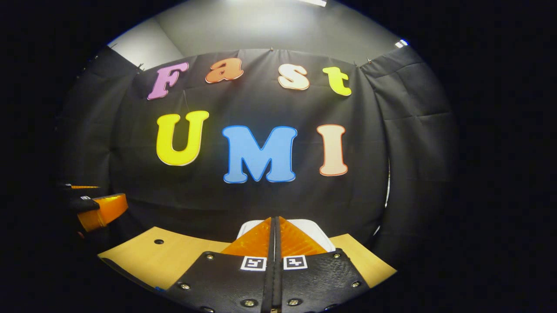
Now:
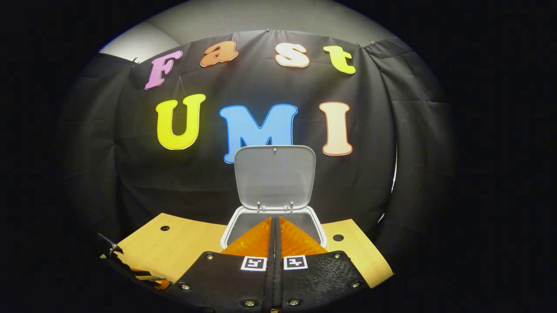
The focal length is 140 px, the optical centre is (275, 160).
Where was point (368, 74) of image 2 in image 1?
[363, 95]
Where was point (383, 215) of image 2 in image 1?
[379, 228]
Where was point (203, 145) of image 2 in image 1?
[203, 163]
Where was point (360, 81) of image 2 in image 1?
[356, 103]
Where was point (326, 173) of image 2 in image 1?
[323, 193]
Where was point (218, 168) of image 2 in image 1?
[217, 186]
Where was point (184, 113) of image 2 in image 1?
[186, 129]
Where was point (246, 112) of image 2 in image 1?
[248, 133]
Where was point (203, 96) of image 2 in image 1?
[206, 114]
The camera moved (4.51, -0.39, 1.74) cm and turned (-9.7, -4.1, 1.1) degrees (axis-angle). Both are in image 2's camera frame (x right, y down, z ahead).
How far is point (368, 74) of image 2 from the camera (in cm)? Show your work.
Same point in image 1: (363, 95)
Lens distortion: too large to triangulate
Depth by eye ≈ 57.3 cm
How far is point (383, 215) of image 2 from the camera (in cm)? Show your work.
Same point in image 1: (379, 228)
Lens distortion: too large to triangulate
Depth by eye ≈ 65.2 cm
